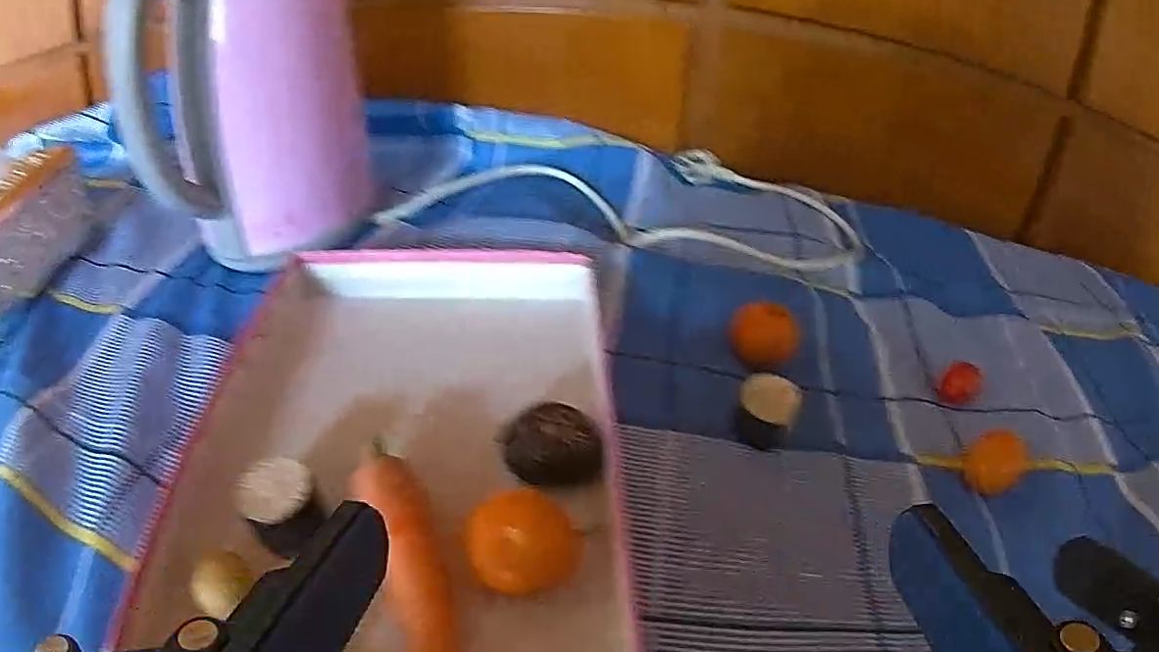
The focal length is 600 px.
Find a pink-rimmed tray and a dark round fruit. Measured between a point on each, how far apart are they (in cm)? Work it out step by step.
Pink-rimmed tray: at (447, 332), depth ≈ 32.6 cm
Dark round fruit: at (555, 445), depth ≈ 24.4 cm
Difference across the image ≈ 8.6 cm
Depth difference = 32.6 − 24.4 = 8.2 cm
Straight-line distance = √(difference across the image² + depth difference²) = √(8.6² + 8.2²) = 11.9 cm
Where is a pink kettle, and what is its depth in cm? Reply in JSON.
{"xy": [251, 87], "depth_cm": 28.8}
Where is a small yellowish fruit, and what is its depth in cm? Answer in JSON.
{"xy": [219, 582], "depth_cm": 16.7}
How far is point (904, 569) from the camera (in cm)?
9.9
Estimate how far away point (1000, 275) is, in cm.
47.4
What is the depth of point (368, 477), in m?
0.211
